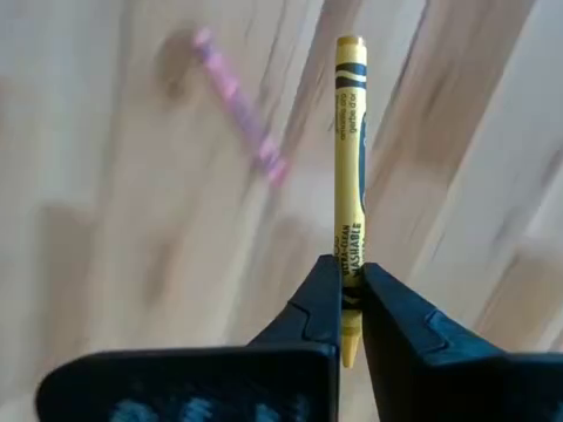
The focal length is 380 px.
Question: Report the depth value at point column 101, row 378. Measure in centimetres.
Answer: 3.8 cm

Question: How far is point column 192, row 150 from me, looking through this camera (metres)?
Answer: 0.210 m

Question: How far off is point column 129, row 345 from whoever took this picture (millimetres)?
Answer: 261 mm

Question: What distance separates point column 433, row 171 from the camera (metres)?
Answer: 0.183 m

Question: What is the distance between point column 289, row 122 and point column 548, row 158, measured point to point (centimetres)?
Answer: 12.7 cm

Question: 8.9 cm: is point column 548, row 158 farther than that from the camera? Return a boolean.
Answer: true

